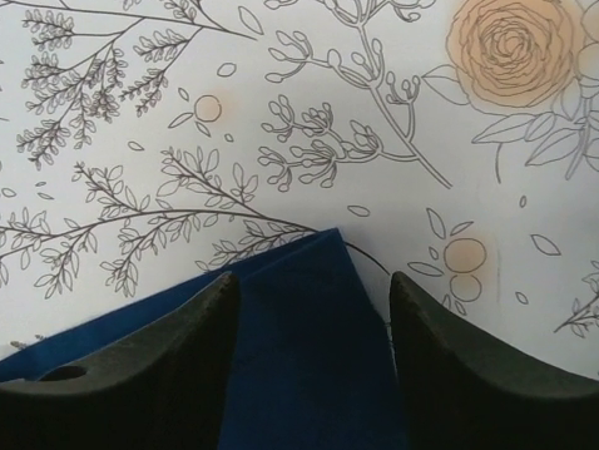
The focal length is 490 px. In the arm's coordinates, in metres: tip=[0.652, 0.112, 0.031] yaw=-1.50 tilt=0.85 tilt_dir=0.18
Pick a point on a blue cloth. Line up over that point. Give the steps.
Blue cloth: pixel (312, 439)
Where the gripper would land: (315, 279)
Offset right in the image ≈ -0.001 m
Offset up in the image ≈ -0.054 m
Image right, in the arm's axes = (cos(yaw), sin(yaw)) = (cos(-1.50), sin(-1.50)) = (0.071, -0.997)
Image up, in the arm's axes = (-sin(yaw), cos(yaw)) = (0.997, 0.071)
Move = offset right * image right + offset up * image up = -0.001 * (0.071, -0.997) + (-0.054) * (0.997, 0.071) = (-0.054, -0.003) m
Target = tip + move = (0.652, 0.112) + (-0.054, -0.003) = (0.598, 0.109) m
Distance to move = sqrt((-0.054)^2 + (-0.003)^2) = 0.054 m
Lined up before the move (within 0.02 m)? 0.054 >= 0.02, so no
